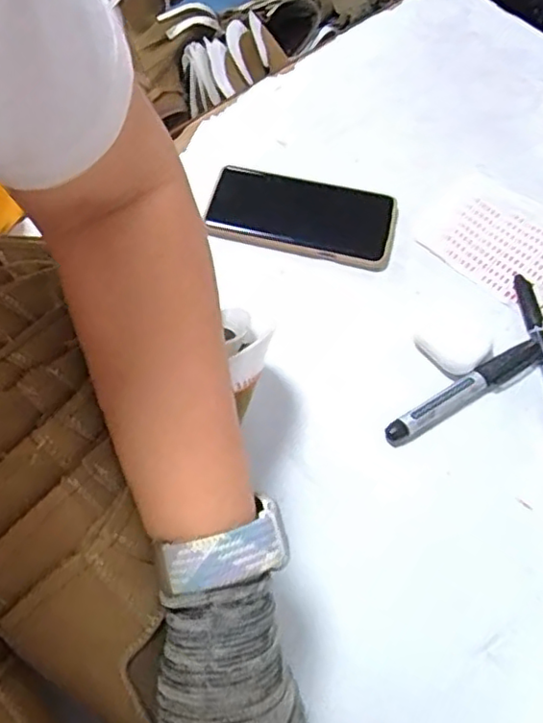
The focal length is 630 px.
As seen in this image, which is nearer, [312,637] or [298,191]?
[312,637]

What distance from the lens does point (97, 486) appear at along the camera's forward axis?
316 millimetres

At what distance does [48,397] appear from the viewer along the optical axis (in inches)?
12.94

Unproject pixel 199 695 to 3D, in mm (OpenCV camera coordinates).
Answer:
(-33, 145, 289)

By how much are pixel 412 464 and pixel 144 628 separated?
24.0 cm

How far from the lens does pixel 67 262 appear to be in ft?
0.981

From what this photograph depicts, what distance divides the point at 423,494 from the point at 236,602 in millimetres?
218

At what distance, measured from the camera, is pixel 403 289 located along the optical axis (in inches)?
21.68

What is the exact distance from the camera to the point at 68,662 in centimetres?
32.1

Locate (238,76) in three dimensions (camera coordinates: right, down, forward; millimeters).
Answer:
(-74, -648, 1381)

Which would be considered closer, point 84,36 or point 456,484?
point 84,36

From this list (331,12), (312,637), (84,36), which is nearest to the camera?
(84,36)

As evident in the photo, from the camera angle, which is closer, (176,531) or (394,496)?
(176,531)

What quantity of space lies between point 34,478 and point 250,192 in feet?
1.184

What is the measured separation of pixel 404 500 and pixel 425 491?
17mm

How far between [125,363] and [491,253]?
0.385 metres

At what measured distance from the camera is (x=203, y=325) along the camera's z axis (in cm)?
29.6

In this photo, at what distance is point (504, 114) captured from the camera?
64.5 centimetres

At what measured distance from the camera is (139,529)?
1.042 ft

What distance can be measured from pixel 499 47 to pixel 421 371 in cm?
40.7

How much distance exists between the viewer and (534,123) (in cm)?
64.1

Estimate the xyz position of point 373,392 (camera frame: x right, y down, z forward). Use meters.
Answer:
(0.075, 0.022, 0.498)

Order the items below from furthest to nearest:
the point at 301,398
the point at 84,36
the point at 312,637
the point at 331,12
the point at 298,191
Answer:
the point at 331,12, the point at 298,191, the point at 301,398, the point at 312,637, the point at 84,36
